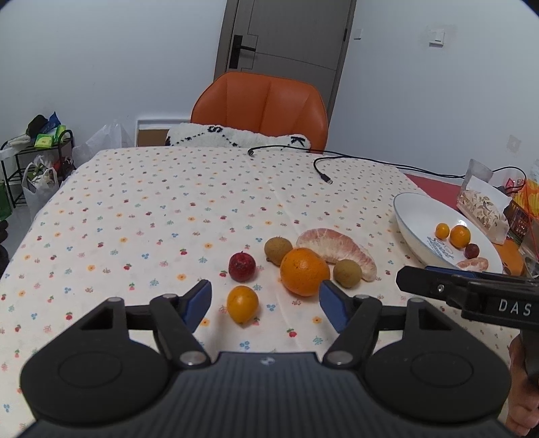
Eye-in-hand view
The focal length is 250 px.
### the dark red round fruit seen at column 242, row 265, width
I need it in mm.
Roughly 23 mm

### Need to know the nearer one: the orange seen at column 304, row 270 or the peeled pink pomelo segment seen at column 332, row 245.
The orange

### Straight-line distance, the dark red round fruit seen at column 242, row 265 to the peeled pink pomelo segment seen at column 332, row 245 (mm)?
Roughly 100 mm

